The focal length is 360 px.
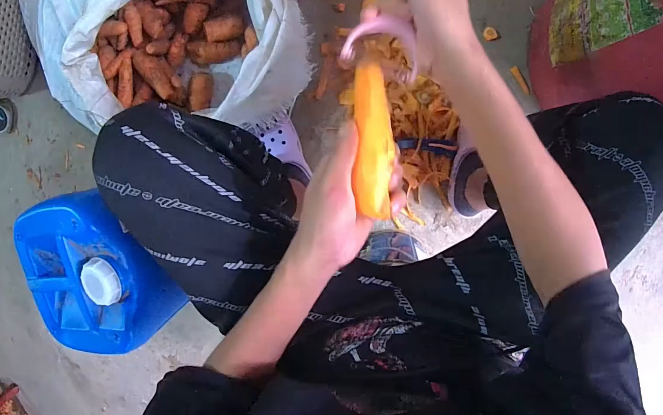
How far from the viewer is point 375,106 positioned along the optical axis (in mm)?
283

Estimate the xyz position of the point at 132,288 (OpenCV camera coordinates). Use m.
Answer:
(-0.297, 0.125, 0.476)

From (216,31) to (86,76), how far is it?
10.85 inches

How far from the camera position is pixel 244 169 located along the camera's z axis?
39.4cm

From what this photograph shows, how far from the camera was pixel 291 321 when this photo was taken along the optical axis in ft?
1.08

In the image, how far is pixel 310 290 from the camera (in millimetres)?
327

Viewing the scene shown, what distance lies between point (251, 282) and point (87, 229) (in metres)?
0.29

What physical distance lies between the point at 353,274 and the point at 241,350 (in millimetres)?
146

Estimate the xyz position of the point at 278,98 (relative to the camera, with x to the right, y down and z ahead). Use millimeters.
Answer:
(-94, -191, 617)

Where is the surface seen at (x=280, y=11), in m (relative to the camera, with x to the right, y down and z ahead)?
(-0.087, -0.323, 0.535)

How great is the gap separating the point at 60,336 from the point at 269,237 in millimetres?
502

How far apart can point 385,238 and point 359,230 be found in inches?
15.71

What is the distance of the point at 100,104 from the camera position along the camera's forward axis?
0.57m

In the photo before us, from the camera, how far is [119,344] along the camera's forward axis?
18.44 inches

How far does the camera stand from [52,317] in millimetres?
499

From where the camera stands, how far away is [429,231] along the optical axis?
71.7cm

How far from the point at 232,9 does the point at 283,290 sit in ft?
1.91

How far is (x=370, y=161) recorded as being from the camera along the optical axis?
28.6 centimetres
